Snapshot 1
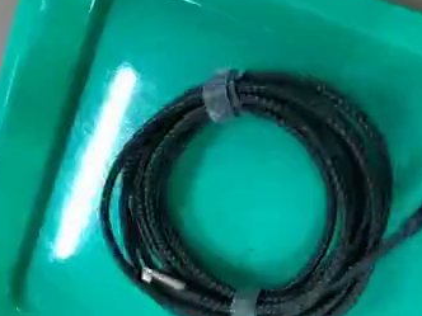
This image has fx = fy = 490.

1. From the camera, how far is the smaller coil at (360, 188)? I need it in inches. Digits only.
8.0
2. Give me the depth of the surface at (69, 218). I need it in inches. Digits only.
11.7
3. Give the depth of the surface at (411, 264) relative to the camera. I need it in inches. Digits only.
8.2
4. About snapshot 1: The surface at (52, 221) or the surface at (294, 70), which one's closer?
surface at (294, 70)
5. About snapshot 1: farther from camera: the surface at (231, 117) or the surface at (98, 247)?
surface at (98, 247)
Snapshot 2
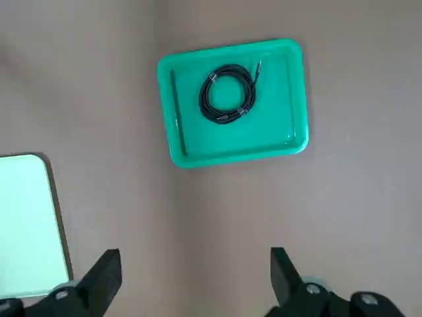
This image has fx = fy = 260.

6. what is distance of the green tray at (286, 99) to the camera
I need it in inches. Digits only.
24.3
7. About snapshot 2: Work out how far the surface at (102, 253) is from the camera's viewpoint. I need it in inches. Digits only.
26.7
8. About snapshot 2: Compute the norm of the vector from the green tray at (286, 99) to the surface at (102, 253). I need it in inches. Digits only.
24.4
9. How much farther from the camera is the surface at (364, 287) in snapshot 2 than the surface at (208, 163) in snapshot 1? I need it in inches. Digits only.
17.3
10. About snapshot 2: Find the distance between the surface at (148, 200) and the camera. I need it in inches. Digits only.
25.8
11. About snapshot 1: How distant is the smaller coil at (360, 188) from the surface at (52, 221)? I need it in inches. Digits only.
7.5
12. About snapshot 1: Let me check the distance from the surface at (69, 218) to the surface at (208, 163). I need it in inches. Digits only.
3.9
